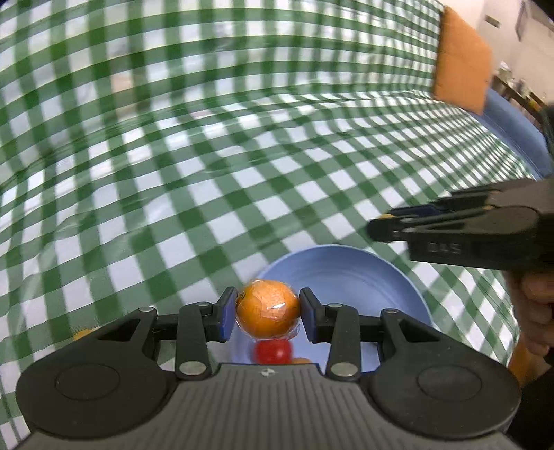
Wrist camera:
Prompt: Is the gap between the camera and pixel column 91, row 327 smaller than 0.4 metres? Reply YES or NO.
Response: YES.

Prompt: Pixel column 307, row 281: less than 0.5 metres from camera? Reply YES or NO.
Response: YES.

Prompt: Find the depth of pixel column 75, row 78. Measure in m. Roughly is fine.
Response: ~0.25 metres.

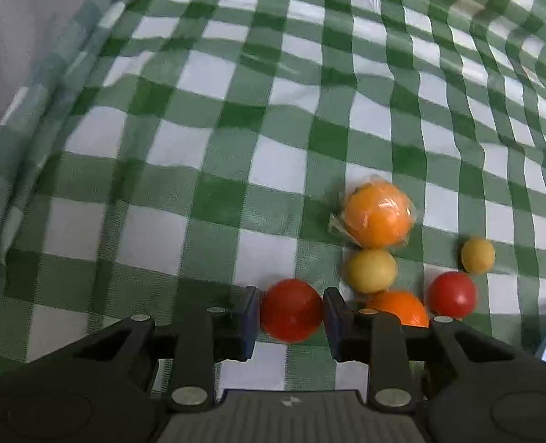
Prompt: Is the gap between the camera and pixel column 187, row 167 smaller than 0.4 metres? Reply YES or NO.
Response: YES.

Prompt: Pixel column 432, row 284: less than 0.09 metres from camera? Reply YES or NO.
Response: NO.

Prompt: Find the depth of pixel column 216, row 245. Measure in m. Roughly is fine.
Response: ~0.18 metres.

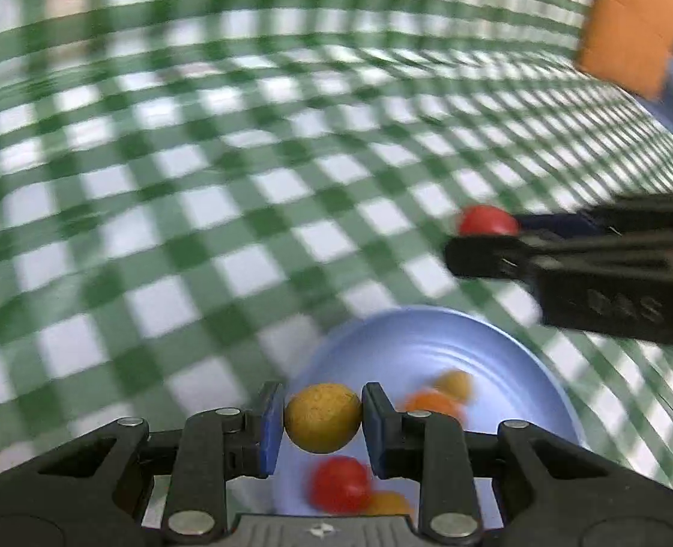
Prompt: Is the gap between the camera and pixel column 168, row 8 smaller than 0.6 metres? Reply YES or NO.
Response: YES.

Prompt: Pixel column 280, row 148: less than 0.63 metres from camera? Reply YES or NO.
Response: YES.

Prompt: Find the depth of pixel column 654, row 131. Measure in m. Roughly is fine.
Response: ~0.84 metres.

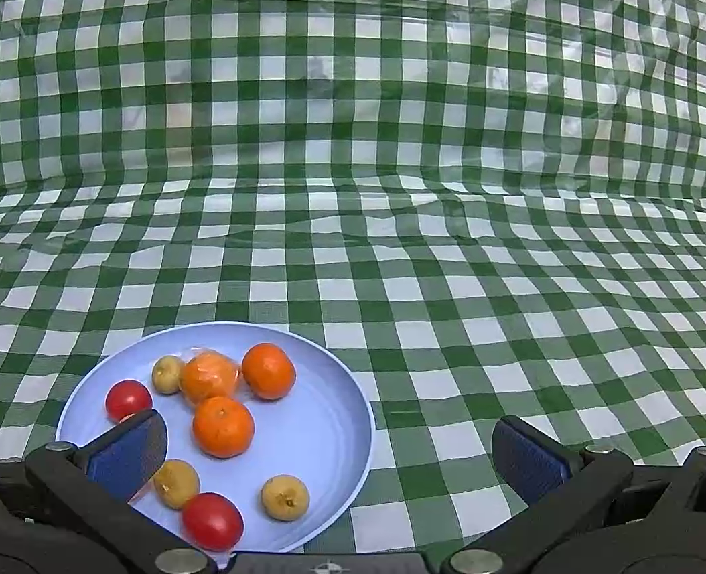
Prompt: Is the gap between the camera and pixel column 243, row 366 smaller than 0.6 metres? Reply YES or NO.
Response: YES.

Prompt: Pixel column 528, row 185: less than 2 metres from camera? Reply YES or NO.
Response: YES.

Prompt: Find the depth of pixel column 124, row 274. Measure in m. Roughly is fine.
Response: ~0.45 metres.

